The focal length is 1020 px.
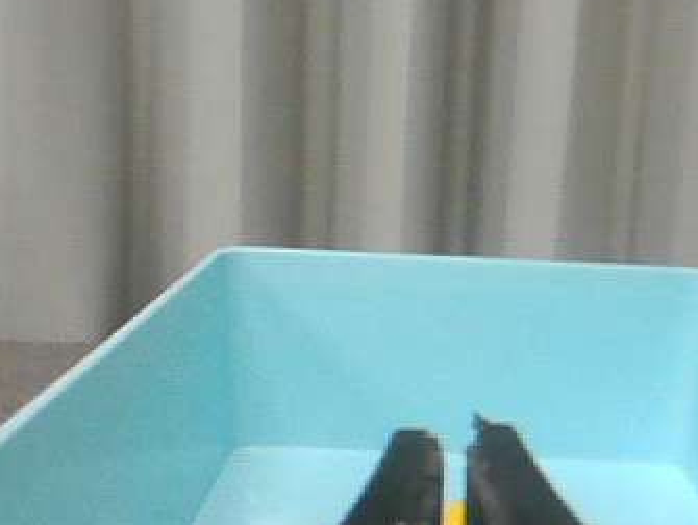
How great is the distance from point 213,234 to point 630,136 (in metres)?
0.27

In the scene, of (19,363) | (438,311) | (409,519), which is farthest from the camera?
(19,363)

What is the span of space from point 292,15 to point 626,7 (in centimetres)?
20.6

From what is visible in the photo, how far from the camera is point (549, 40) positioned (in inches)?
24.22

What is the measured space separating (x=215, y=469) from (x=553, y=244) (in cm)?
27.9

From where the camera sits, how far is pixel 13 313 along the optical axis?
2.117 feet

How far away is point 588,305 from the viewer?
0.46 metres

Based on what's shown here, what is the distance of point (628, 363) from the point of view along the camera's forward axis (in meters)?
0.46

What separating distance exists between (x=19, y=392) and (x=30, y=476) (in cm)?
32.3

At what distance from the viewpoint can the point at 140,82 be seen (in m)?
0.64

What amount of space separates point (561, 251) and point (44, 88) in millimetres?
321

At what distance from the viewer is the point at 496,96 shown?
2.121 feet

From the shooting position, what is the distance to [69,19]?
1.983 feet

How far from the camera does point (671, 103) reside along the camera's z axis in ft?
2.13

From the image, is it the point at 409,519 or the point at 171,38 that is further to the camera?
the point at 171,38

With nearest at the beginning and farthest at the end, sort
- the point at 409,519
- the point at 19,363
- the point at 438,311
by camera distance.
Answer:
the point at 409,519
the point at 438,311
the point at 19,363

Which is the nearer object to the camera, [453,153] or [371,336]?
[371,336]

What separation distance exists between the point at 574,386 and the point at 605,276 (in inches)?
2.14

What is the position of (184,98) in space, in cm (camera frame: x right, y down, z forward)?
(-9.8, -9.9, 63.4)

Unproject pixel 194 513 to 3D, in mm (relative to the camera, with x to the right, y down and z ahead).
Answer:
(-61, 100, 418)

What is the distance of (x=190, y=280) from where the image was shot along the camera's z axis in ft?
1.36

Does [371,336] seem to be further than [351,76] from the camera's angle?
No

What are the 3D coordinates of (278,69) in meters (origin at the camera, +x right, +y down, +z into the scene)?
(-0.043, -0.118, 0.636)
